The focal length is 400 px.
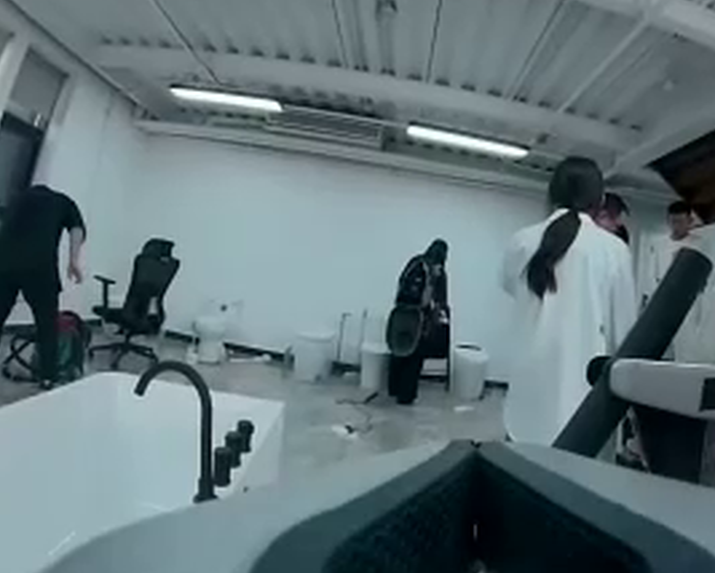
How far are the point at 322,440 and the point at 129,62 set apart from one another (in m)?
3.58

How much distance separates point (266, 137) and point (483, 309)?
3.11 meters

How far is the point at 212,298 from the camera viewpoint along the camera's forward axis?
471.5 cm

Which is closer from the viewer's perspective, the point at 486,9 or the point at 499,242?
the point at 486,9

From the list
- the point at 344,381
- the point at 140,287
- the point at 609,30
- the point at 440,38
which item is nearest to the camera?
the point at 609,30

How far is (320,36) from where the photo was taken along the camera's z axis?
8.582 feet

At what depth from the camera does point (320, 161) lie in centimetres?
449.8

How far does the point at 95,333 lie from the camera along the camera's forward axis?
397.5cm

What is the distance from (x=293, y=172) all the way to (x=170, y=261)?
1660 mm

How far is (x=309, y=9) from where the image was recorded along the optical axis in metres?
2.27

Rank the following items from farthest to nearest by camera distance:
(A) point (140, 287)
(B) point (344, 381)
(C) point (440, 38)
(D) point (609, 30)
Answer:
1. (B) point (344, 381)
2. (A) point (140, 287)
3. (C) point (440, 38)
4. (D) point (609, 30)

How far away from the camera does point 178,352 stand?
4242 millimetres

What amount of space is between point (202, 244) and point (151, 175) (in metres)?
1.04

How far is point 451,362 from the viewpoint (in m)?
4.42

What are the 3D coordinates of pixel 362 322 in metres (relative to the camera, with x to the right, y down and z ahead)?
(0.054, 0.416, 4.689)

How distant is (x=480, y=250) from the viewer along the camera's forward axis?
452.2 cm

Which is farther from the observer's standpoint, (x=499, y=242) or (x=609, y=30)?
(x=499, y=242)

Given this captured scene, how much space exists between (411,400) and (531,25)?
353.1 cm

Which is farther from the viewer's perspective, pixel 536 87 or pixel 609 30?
pixel 536 87

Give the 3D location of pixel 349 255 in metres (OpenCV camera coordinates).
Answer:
(-0.098, -0.346, 4.607)

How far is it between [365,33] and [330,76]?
720 mm

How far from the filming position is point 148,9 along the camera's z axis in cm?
258.9

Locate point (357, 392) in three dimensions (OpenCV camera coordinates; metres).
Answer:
(-0.020, 1.069, 4.103)
